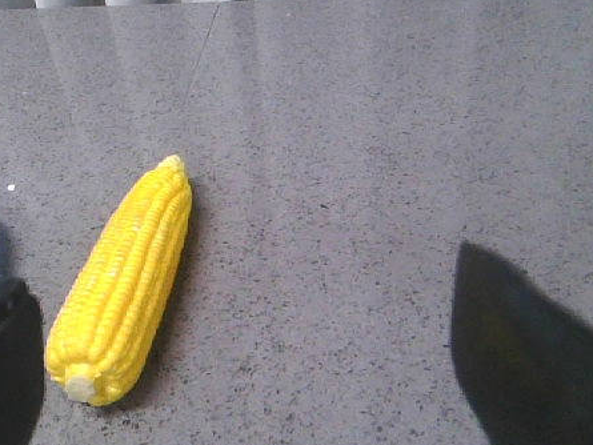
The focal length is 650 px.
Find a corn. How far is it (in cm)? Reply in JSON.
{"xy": [107, 321], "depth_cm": 31.5}
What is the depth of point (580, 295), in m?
0.36
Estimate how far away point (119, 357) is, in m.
0.31
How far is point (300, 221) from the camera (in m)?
0.43
